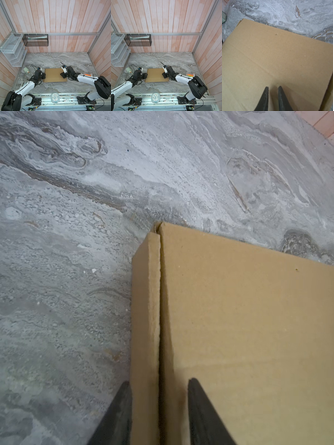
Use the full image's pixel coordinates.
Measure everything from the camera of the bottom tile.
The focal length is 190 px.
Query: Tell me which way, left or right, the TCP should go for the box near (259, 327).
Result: right
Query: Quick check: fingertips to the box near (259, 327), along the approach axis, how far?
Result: about 5.3 centimetres
